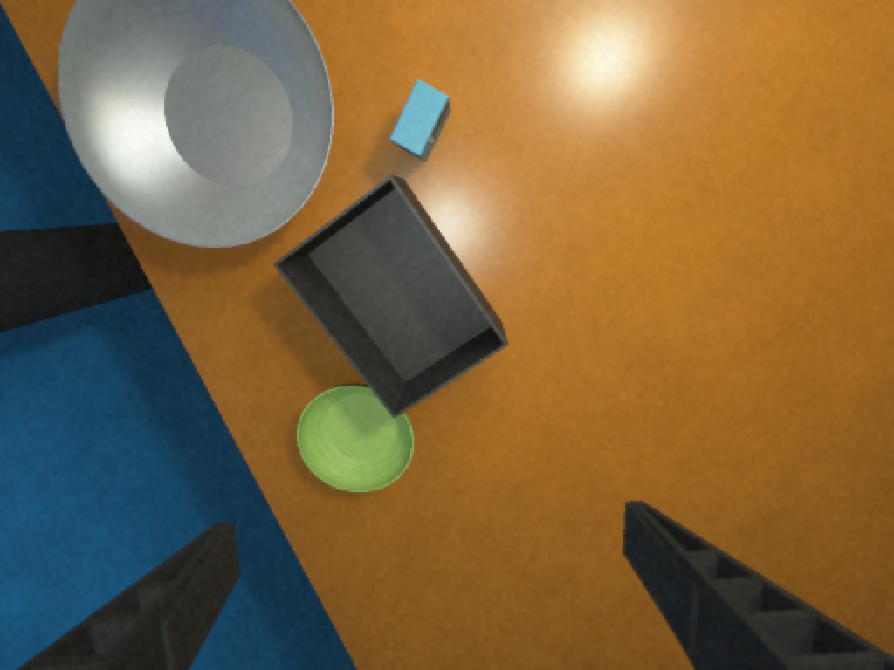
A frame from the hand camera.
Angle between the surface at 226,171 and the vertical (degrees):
90
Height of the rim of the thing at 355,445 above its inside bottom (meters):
0.023
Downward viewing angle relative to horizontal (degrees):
74
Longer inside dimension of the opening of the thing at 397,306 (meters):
0.129
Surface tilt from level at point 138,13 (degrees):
45
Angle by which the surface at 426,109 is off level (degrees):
0
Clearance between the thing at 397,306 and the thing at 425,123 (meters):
0.018
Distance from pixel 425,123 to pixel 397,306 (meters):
0.140
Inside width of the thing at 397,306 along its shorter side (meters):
0.093
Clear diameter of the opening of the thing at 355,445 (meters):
0.092
